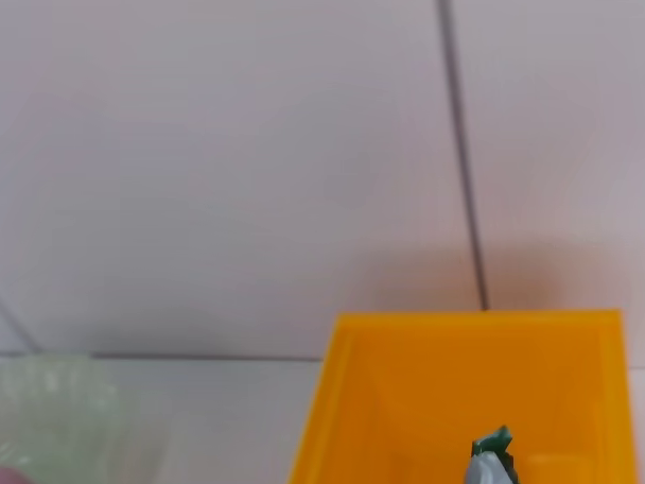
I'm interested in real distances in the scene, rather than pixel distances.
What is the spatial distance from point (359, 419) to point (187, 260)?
0.173 meters

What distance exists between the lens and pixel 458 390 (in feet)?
1.166

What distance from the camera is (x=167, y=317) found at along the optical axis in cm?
49.4

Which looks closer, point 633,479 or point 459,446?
point 633,479

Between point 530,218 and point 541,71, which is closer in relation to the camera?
point 541,71

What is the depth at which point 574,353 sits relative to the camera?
0.322 meters

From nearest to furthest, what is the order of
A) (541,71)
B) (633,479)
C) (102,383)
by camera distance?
(633,479)
(541,71)
(102,383)

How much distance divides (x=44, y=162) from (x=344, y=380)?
0.774 ft

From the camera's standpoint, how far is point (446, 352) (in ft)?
1.114

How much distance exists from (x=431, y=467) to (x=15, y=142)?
322 millimetres

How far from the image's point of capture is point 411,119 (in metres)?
0.325

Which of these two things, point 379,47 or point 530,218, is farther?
point 530,218

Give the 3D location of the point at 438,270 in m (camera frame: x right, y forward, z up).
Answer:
(0.071, 0.394, -0.017)

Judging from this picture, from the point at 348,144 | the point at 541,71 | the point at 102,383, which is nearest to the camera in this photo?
the point at 541,71

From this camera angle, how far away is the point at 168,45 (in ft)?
1.076

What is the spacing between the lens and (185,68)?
0.335 meters

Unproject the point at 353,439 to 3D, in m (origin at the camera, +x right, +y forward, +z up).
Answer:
(0.016, 0.326, -0.101)

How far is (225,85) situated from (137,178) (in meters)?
0.098

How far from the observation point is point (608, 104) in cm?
29.8

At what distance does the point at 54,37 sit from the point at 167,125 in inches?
2.78

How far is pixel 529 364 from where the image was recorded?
1.094 feet

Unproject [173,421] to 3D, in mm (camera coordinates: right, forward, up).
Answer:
(-109, 474, -132)

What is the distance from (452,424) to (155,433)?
22.1 cm
